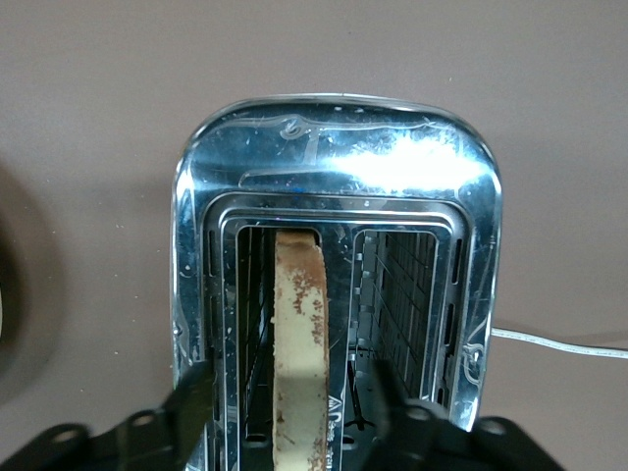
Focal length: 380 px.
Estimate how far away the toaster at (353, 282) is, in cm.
17.3
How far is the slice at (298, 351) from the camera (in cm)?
13.2
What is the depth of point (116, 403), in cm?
38.0
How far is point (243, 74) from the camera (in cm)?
32.0
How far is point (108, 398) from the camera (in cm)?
37.9
